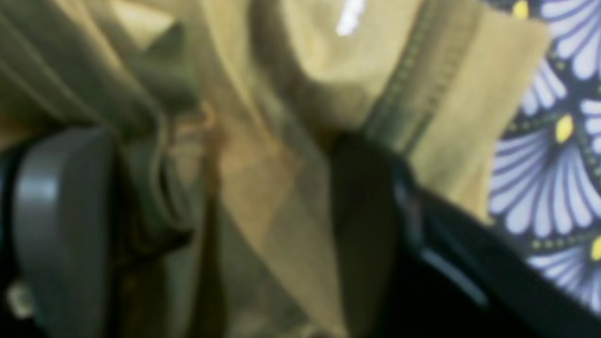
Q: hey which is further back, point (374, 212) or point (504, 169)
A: Point (504, 169).
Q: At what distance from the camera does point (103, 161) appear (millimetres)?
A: Approx. 86 mm.
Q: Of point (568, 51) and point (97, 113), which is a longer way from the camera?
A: Point (568, 51).
